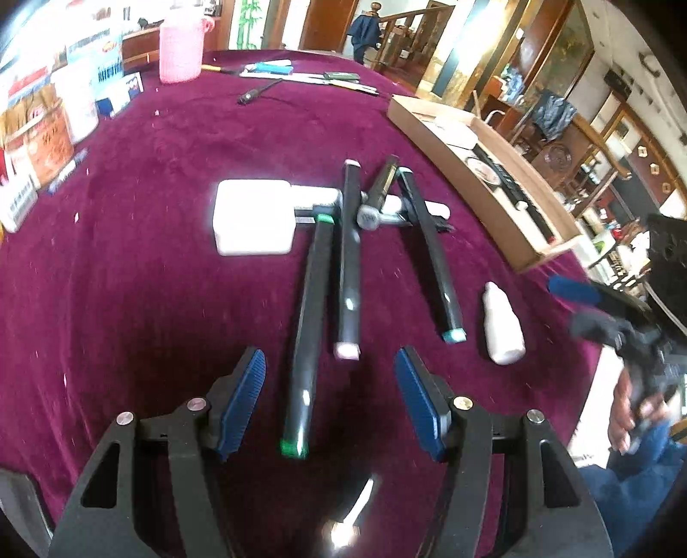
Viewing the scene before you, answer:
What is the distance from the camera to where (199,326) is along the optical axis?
0.427ft

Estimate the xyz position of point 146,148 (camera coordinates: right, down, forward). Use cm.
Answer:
(-18.4, -13.4, 19.3)

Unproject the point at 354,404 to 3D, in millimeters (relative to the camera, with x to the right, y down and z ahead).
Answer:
(13, 64, 129)

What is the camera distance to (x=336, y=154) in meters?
0.246

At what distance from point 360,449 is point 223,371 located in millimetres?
81

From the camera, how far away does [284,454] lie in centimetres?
10.7

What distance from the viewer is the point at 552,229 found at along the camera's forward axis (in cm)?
29.2

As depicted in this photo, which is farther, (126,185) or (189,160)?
(189,160)

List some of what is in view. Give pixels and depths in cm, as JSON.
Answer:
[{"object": "shallow cardboard tray", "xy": [463, 180], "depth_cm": 25.1}, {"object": "plush maroon tablecloth", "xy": [150, 266], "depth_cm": 13.9}, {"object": "green cap", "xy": [294, 449], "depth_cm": 9.9}, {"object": "small white dropper bottle", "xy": [502, 326], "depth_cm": 15.6}, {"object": "teal-tipped marker", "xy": [431, 253], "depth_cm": 17.4}, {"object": "rounded white plastic block", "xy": [255, 223], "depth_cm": 14.7}]

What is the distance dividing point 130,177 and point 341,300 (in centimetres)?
20.9

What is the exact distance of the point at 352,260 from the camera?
0.150 metres

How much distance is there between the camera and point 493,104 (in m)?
1.597

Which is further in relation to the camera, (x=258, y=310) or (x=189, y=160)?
(x=189, y=160)

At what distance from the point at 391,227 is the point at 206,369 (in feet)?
0.546

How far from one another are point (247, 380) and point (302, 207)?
0.127 metres

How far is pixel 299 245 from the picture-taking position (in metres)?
0.174

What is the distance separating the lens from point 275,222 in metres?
0.150

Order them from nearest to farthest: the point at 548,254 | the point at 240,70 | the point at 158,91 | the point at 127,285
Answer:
the point at 127,285
the point at 548,254
the point at 158,91
the point at 240,70
